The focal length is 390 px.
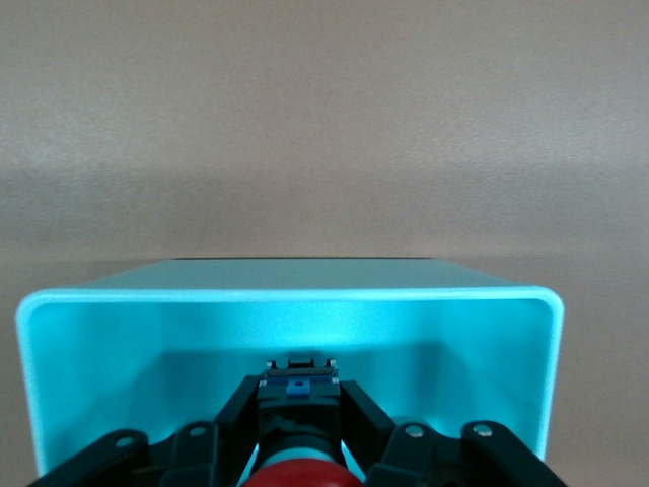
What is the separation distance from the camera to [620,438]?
0.653 ft

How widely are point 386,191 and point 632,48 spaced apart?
0.387 ft

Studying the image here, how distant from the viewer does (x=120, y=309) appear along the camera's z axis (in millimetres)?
139

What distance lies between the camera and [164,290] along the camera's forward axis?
99mm

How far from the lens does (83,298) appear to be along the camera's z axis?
97 millimetres

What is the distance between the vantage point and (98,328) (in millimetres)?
127

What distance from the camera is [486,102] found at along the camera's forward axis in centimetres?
16.4

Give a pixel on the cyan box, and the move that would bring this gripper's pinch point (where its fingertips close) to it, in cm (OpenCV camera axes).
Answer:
(487, 335), offset (6.8, -3.1, -2.4)

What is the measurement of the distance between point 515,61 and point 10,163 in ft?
0.687

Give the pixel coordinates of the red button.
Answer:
(298, 474)

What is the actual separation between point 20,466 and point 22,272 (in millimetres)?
92

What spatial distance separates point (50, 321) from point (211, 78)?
0.343ft

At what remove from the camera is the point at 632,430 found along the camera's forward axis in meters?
0.198

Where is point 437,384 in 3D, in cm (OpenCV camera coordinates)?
(5.1, 6.4, 18.3)

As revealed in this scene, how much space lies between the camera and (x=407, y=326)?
17.8 centimetres

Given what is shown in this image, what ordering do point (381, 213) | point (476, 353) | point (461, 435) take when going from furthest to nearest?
point (381, 213) → point (476, 353) → point (461, 435)

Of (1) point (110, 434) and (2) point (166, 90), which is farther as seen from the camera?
(2) point (166, 90)

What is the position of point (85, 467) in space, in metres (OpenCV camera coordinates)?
(-0.061, 0.055, 0.098)
